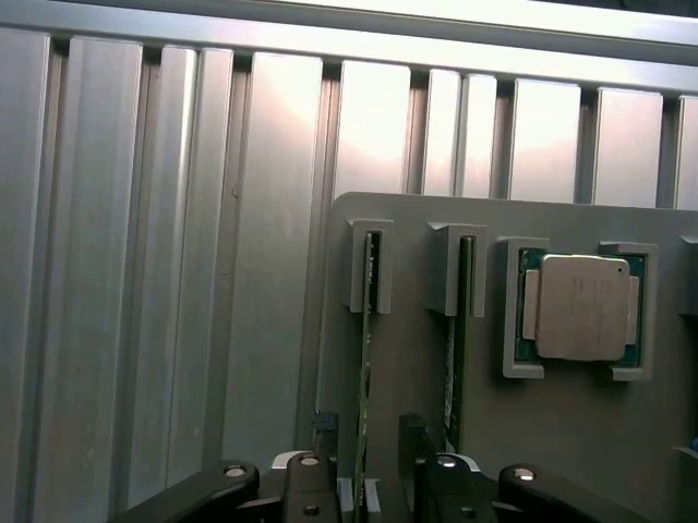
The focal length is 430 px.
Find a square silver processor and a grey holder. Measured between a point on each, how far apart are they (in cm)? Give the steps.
Square silver processor: at (578, 307), depth ≈ 17.4 cm
Grey holder: at (567, 436), depth ≈ 18.8 cm
Difference across the image ≈ 5.8 cm
Depth difference = 18.8 - 17.4 = 1.4 cm
Distance = sqrt(difference across the image^2 + depth difference^2) = sqrt(5.8^2 + 1.4^2) = 6.0 cm
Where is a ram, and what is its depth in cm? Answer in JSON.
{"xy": [366, 327], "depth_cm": 16.2}
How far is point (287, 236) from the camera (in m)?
0.188
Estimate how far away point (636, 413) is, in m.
0.190
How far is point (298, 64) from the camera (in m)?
0.190
